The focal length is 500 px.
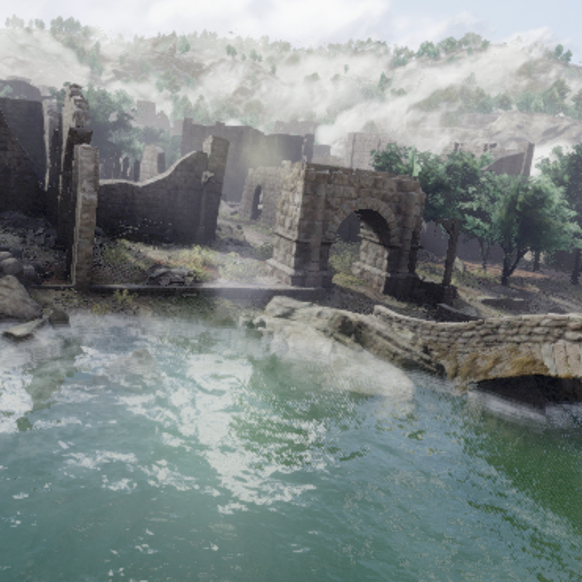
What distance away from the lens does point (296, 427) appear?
16641mm

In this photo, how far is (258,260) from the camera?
96.6 ft

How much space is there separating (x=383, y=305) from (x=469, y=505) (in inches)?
430

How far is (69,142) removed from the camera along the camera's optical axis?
20916 millimetres

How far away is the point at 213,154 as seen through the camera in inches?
1265

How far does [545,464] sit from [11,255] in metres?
20.0

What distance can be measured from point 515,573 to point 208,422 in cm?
840

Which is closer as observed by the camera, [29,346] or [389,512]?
[389,512]

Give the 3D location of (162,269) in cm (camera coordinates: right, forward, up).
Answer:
(-589, 2267, 106)

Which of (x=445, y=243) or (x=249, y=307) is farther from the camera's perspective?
(x=445, y=243)

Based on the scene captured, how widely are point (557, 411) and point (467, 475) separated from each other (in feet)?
16.2

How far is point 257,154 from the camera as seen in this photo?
74.7 metres

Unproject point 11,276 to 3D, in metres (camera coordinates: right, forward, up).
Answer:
(-9.79, 17.04, 0.56)

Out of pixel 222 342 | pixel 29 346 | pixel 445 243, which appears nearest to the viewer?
pixel 29 346

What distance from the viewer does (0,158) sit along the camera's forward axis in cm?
2594

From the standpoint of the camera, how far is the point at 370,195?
25992mm

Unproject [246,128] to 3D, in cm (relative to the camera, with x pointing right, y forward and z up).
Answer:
(-687, 7312, 2485)

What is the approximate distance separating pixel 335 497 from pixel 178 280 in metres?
11.6

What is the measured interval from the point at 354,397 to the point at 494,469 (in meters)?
4.54

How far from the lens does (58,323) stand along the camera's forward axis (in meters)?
17.1

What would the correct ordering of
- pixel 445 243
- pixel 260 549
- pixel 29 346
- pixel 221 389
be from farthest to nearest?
1. pixel 445 243
2. pixel 221 389
3. pixel 29 346
4. pixel 260 549

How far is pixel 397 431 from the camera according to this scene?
56.4 ft
